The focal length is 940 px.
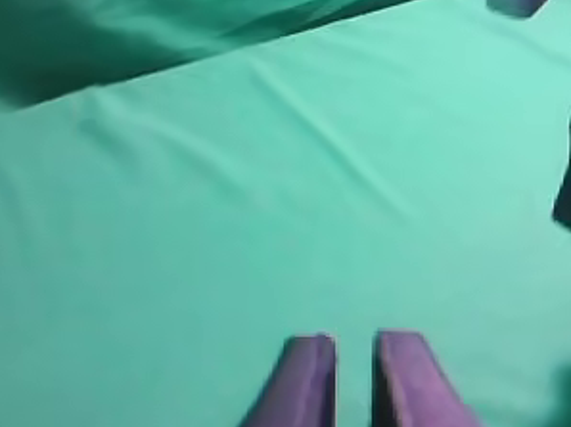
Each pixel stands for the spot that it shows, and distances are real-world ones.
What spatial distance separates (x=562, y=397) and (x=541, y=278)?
9.2cm

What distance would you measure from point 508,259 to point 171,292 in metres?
0.206

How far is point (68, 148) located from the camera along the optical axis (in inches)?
28.13

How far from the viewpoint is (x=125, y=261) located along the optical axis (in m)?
0.604

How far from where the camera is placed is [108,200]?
0.658m

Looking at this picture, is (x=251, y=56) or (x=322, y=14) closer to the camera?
(x=251, y=56)

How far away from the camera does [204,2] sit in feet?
2.708

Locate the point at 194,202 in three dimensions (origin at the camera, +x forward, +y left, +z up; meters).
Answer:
(0.648, 0.062, 0.008)

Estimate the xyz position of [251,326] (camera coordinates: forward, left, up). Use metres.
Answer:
(0.548, 0.019, -0.065)

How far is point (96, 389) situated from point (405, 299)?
0.180 m

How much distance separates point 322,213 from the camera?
2.057ft

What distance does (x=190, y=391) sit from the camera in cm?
51.3

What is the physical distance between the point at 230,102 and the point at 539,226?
27.5 cm

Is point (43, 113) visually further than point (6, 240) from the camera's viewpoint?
Yes

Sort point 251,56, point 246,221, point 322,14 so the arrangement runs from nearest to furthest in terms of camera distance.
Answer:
1. point 246,221
2. point 251,56
3. point 322,14

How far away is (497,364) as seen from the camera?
50.8cm

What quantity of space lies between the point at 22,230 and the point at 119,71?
0.748 feet

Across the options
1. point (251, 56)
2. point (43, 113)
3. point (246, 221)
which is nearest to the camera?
point (246, 221)

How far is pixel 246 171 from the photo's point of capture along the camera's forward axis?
67.2 cm

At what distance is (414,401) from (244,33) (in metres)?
0.777

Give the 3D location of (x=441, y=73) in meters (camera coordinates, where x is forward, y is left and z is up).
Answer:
(0.764, -0.128, 0.115)

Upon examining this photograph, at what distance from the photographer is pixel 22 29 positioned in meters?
0.766

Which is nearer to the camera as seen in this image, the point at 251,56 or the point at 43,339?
the point at 43,339
